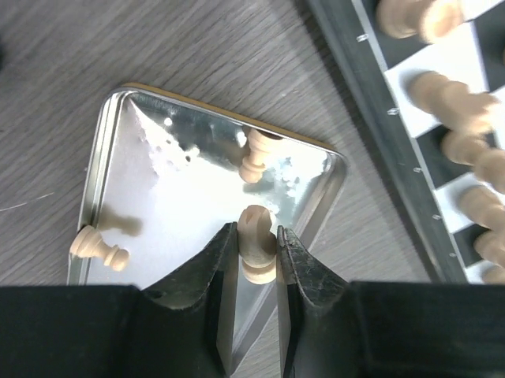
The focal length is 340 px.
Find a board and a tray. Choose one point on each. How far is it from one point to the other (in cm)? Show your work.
Board: pixel (380, 61), depth ≈ 13.5 cm
Tray: pixel (166, 190), depth ≈ 17.8 cm
Offset across the image ≈ 11.0 cm
Depth offset = 17.8 − 13.5 = 4.3 cm
Distance = √(offset across the image² + depth offset²) = √(11.0² + 4.3²) = 11.8 cm
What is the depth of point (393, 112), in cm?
14.8
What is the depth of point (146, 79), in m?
0.148
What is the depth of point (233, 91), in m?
0.155
